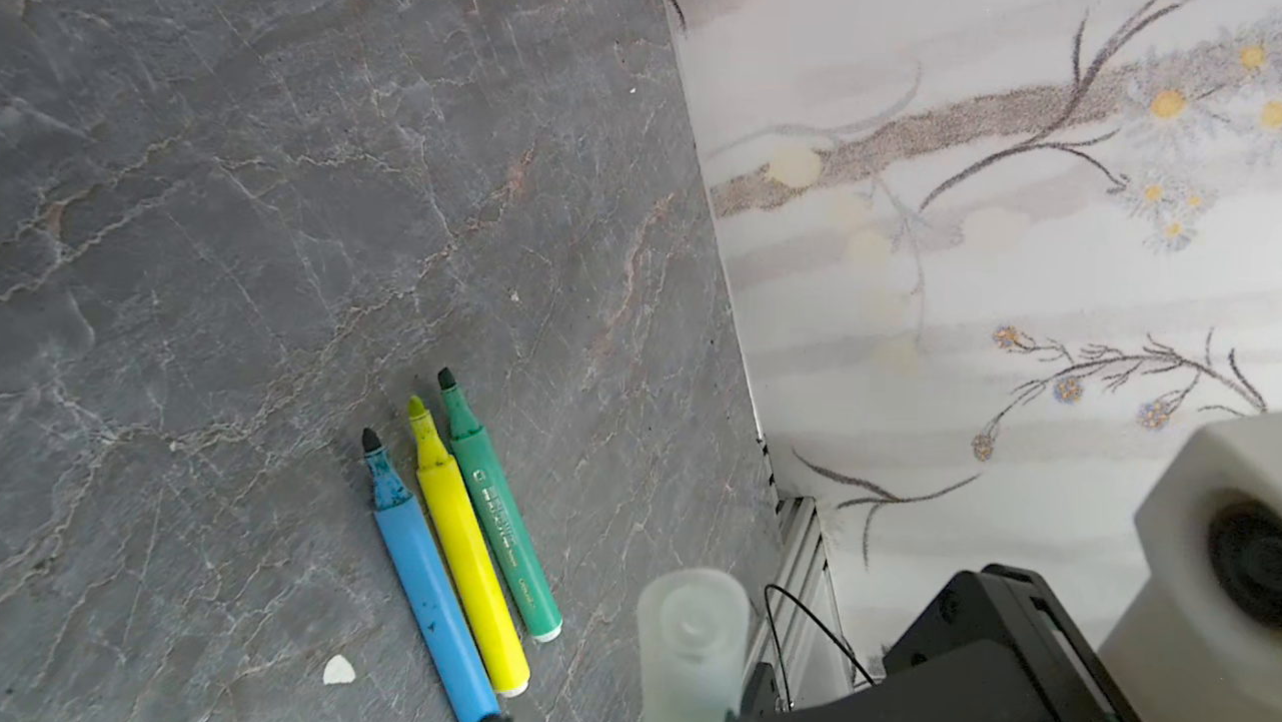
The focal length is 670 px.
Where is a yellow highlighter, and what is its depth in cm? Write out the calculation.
Pixel: (447, 501)
Opposite edges: (412, 398), (515, 695)
Span in the image = √((515 − 412)² + (695 − 398)²) = 314 px
Actual span ≈ 11.9 cm
Distance = focal length × actual span ÷ span in the image = 670 × 11.9 ÷ 314 = 25.4 cm
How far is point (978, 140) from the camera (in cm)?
53.7
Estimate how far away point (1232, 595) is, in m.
0.103
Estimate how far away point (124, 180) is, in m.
0.180
